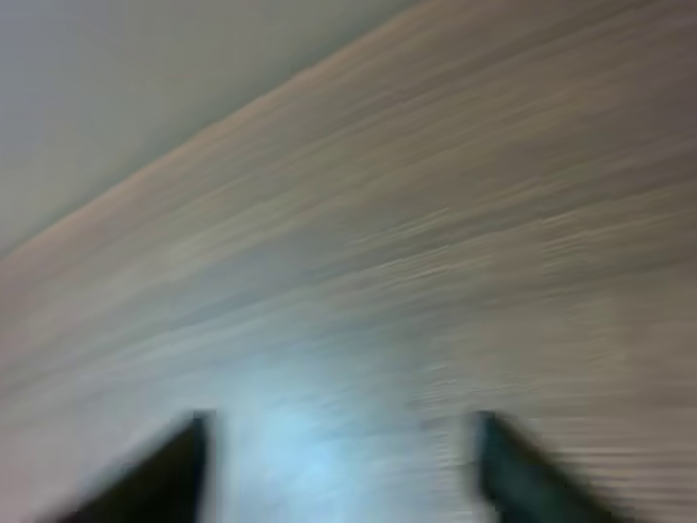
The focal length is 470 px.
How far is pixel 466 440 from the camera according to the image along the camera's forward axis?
0.219 meters

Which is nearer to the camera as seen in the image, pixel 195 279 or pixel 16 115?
pixel 195 279

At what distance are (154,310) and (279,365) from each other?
16.6 cm

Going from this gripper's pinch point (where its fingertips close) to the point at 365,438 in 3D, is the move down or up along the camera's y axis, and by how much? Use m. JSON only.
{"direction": "down", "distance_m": 0.059}

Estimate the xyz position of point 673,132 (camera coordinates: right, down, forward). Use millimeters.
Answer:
(156, -62, 223)

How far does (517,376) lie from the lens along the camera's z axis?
0.218 meters

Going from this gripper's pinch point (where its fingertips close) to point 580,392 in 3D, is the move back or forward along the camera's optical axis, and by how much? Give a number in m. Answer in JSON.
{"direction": "forward", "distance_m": 0.106}

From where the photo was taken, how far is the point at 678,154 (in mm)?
218

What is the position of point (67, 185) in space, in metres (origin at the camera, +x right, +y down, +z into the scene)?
(-0.356, -0.097, 0.595)

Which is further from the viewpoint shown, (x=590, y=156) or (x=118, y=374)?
(x=118, y=374)

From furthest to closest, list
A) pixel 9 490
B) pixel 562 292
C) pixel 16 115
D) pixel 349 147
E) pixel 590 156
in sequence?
pixel 16 115 → pixel 9 490 → pixel 349 147 → pixel 590 156 → pixel 562 292

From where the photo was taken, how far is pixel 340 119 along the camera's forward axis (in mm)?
374

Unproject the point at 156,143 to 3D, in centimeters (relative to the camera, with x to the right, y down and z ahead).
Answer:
(-21.7, -13.4, 53.1)

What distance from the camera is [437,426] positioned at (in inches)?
9.05

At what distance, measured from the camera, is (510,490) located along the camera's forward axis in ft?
0.279

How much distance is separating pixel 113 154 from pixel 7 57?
13.6 centimetres

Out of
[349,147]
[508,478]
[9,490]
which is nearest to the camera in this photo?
[508,478]

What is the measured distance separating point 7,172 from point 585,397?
66.1cm

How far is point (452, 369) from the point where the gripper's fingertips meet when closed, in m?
0.153

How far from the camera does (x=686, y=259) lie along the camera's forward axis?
0.199 metres

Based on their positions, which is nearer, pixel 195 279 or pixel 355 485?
pixel 355 485

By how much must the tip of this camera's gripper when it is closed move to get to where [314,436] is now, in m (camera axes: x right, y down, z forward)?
(-0.020, 0.065, 0.172)

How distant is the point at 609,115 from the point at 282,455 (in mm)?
260

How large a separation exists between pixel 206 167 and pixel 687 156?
0.387 meters

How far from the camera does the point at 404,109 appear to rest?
0.337m

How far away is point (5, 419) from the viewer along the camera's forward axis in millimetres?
484

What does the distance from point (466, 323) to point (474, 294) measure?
0.053 feet
